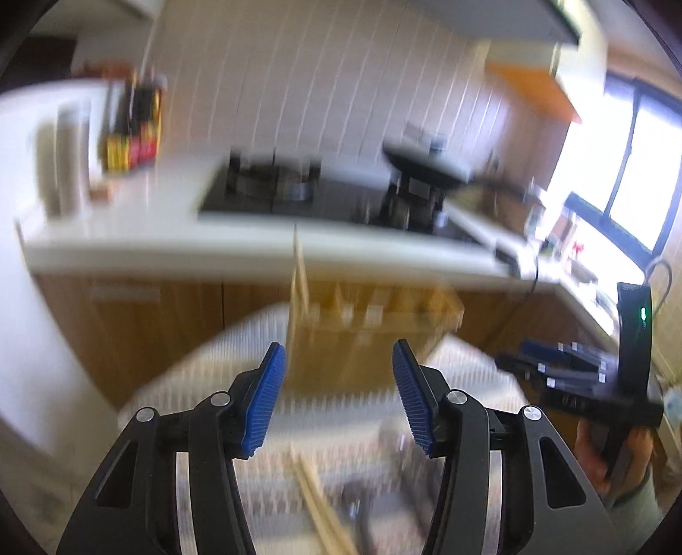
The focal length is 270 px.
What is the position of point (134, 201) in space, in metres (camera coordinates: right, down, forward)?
(-0.393, -0.148, 0.376)

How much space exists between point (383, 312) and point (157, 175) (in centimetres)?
61.5

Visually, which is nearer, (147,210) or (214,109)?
(147,210)

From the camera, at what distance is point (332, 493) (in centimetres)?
21.5

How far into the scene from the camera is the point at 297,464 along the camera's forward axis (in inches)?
9.24

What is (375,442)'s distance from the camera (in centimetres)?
27.7

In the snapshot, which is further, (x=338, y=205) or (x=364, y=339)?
(x=338, y=205)

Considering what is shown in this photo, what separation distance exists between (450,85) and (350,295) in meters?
1.02

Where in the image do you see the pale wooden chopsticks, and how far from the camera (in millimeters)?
(323, 510), 195 millimeters

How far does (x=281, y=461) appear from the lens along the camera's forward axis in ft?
0.76

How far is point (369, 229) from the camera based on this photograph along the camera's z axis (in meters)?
0.51

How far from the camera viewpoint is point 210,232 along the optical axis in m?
0.35

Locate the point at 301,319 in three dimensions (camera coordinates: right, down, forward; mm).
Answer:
(-34, 36, 225)

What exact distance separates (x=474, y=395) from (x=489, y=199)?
3.359 feet

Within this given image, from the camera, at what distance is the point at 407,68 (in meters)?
0.72

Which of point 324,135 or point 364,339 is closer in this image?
point 364,339

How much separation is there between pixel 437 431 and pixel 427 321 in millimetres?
200

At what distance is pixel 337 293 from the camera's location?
301mm
